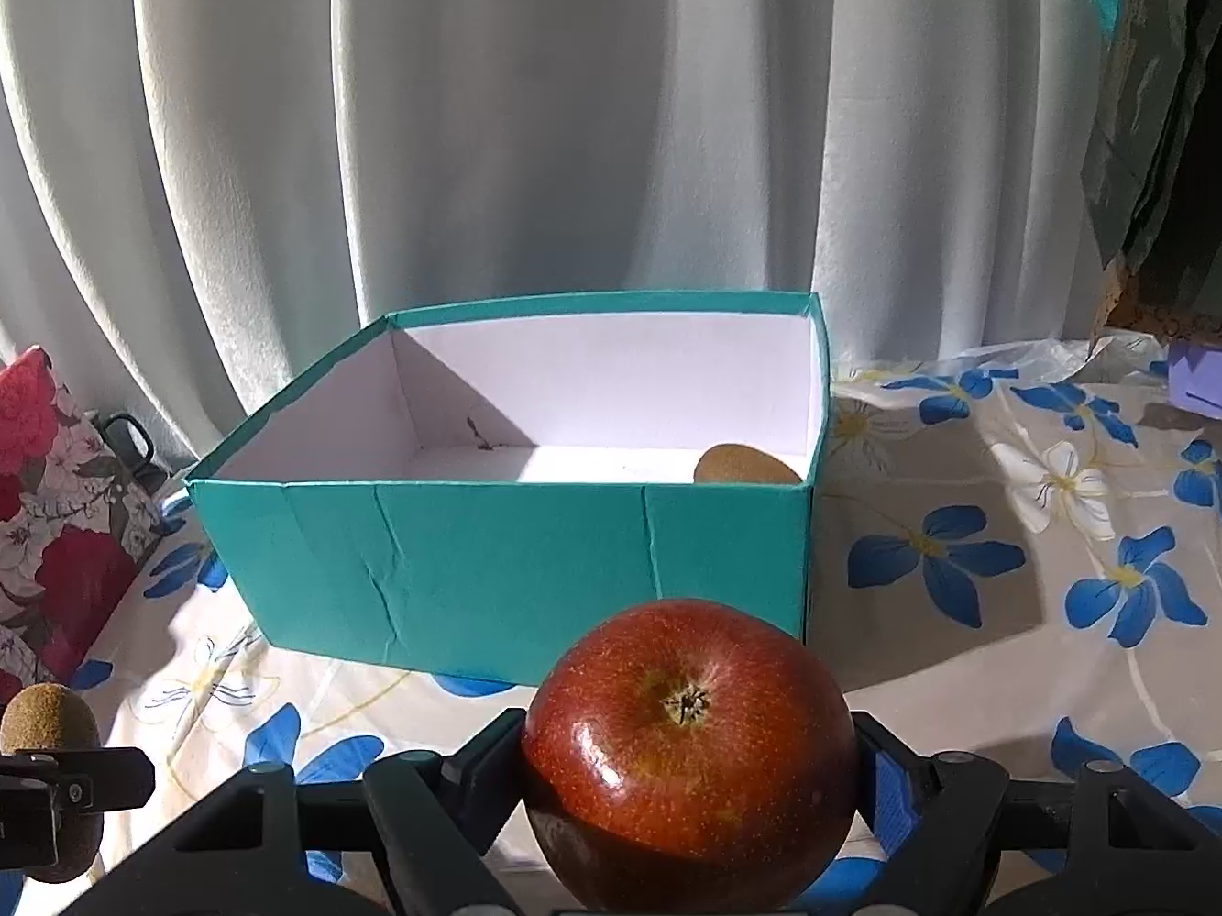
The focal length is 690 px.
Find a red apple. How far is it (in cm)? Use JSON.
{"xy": [692, 747], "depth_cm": 10.3}
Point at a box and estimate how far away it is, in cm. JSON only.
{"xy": [468, 487], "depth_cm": 22.7}
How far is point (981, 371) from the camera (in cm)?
51.3
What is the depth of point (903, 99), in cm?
38.6
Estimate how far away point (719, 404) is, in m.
0.416
